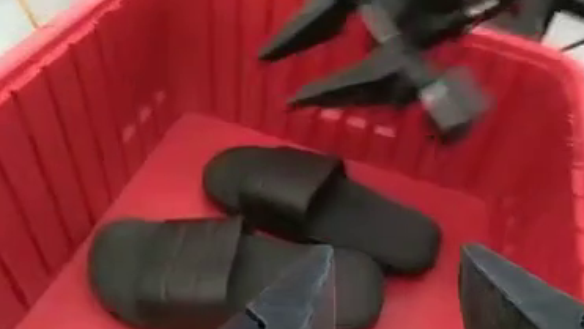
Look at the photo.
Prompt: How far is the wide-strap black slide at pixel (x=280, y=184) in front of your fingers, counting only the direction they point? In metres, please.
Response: approximately 0.371 metres

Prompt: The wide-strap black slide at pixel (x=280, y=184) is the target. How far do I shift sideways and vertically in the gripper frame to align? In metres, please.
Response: left by 0.080 metres and down by 0.127 metres

